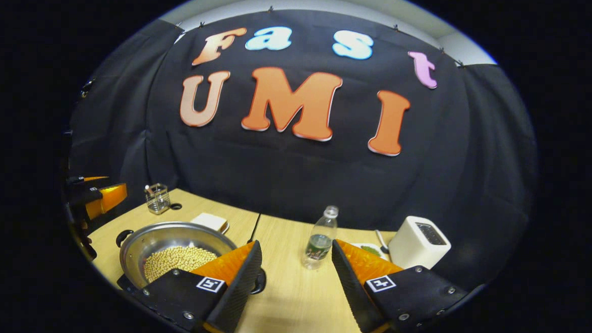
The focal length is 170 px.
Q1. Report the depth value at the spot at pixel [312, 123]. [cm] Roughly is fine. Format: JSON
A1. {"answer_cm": 61}

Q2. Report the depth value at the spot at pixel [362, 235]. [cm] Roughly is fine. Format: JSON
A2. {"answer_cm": 59}

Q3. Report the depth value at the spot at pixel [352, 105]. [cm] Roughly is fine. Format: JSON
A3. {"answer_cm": 58}

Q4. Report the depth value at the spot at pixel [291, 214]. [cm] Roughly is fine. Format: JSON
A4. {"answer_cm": 71}

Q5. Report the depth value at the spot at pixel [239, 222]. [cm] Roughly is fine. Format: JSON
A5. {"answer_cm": 54}

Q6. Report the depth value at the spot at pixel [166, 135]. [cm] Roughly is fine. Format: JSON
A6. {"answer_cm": 59}

